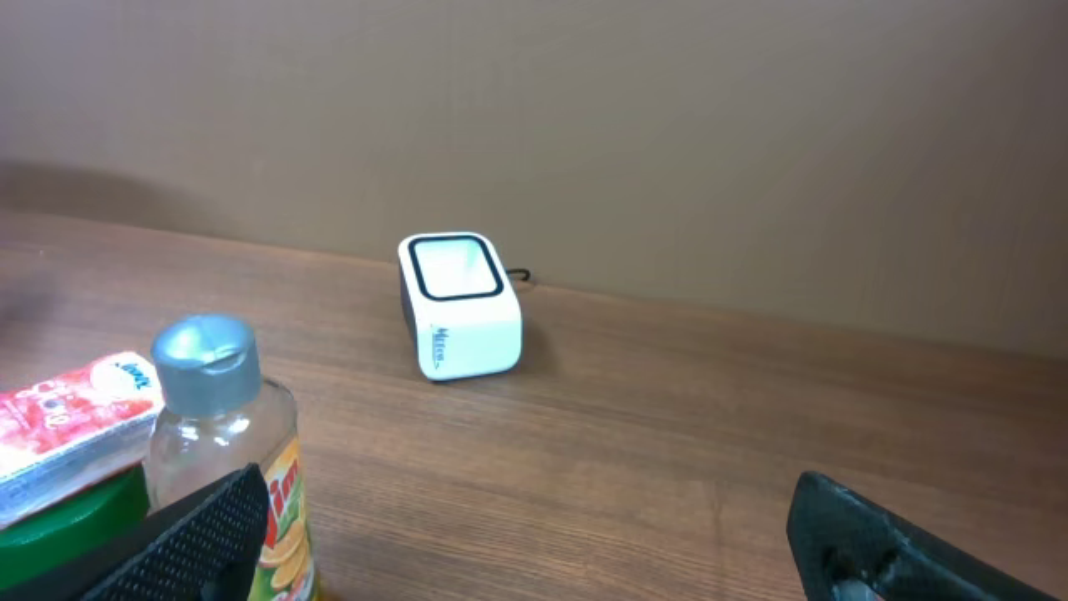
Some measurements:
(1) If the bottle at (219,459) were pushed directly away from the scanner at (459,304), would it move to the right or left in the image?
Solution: left
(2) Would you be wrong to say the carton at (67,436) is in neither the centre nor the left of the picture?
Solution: yes
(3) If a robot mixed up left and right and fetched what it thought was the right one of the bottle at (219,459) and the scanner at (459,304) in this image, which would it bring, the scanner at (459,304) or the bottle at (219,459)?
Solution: the bottle
